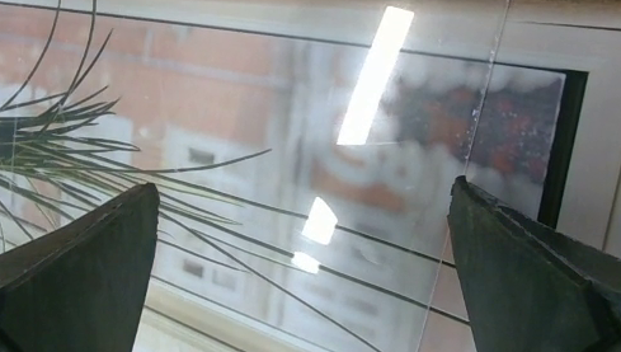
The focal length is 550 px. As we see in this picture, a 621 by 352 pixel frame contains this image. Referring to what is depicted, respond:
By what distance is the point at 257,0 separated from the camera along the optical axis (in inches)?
6.93

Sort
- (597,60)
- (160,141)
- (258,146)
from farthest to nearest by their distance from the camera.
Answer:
1. (160,141)
2. (258,146)
3. (597,60)

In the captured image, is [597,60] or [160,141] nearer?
[597,60]

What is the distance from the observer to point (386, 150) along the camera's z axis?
162 millimetres

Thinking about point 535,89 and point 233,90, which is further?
point 233,90

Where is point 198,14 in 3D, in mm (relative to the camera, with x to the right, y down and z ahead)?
(-39, -57, 188)

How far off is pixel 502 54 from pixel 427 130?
0.029 metres

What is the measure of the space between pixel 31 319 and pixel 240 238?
0.113m

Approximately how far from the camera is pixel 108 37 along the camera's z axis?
211 mm

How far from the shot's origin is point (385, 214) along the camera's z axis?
0.544 ft

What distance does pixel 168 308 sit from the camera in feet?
0.710

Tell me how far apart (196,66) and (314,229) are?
7.1 centimetres

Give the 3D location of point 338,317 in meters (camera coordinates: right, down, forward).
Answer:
(0.009, 0.045, 0.179)

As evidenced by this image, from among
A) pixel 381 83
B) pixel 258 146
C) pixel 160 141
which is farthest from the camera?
pixel 160 141

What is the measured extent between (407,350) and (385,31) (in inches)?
3.75

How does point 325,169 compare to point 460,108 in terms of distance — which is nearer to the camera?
point 460,108

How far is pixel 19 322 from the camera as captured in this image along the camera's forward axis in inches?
3.10

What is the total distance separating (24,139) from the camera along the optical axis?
24.6cm

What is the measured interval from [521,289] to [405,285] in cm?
6.8

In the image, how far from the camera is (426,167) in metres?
0.157

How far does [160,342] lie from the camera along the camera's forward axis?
221mm

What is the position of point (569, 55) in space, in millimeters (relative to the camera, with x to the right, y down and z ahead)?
(65, -30, 135)

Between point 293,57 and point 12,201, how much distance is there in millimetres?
166
